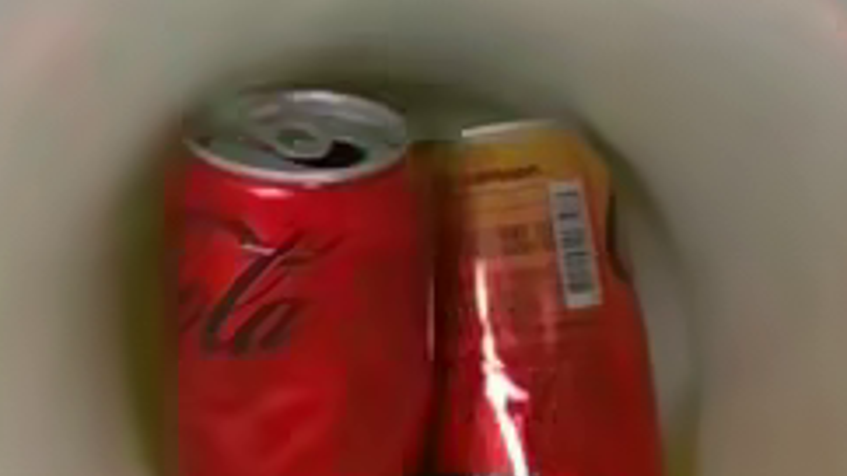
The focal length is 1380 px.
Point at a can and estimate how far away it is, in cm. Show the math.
Position in the image: (299, 267)
Edges: (176, 344), (428, 344)
Size in the image = 428 - 176 = 252 px
Actual size ~ 6.3 cm
Depth = focal length * actual size / size in the image = 1380 * 6.3 / 252 = 34.5 cm
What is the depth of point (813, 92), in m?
0.26
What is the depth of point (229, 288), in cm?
32.1
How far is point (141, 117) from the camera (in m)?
0.32
